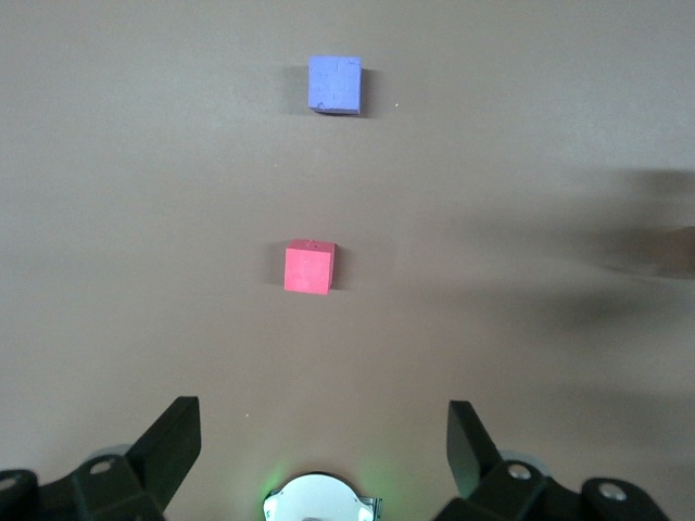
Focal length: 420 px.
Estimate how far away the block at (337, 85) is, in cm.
49.1
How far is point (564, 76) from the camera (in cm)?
53.9
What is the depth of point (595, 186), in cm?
57.0
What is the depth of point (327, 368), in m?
0.66
